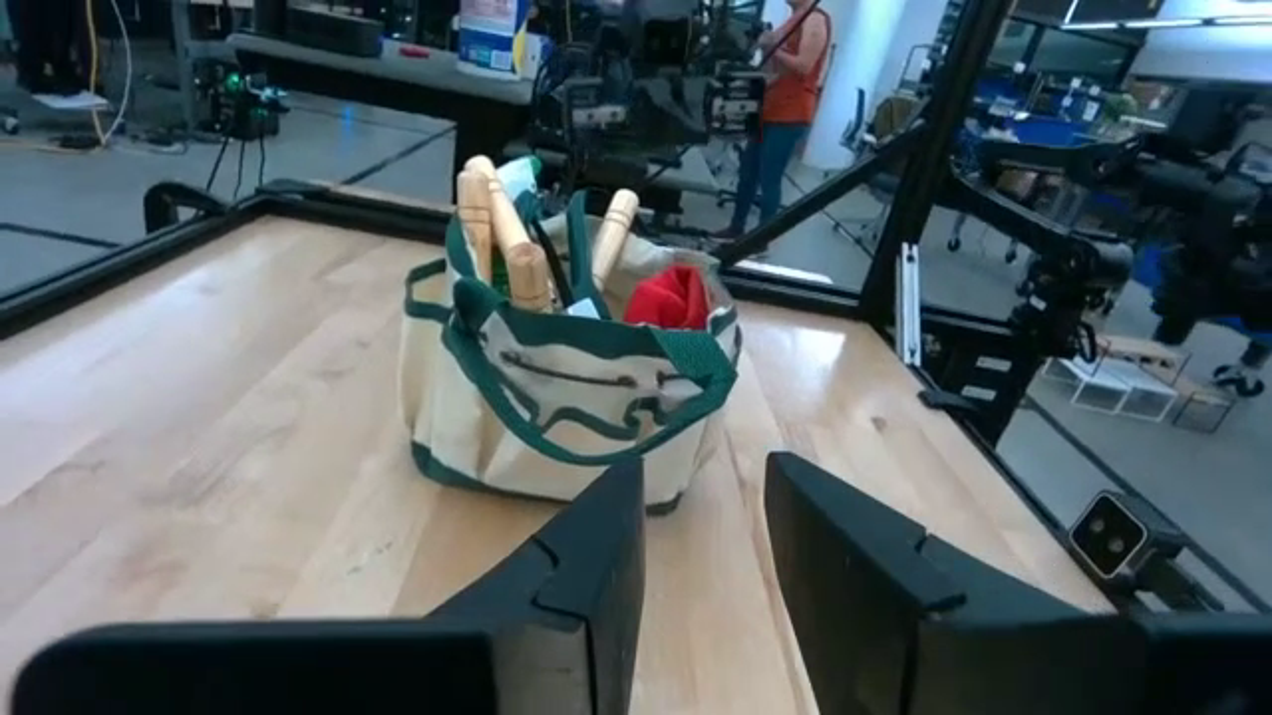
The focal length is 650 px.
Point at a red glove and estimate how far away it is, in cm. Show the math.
Position in the image: (666, 298)
Opposite edges: (631, 295), (708, 295)
Span in pixels = 708 - 631 = 77 px
Physical span ≈ 4.3 cm
Distance = focal length · physical span / span in pixels = 650 · 4.3 / 77 = 36.3 cm
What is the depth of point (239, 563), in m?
0.301
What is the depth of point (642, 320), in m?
0.335
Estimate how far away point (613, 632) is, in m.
0.071
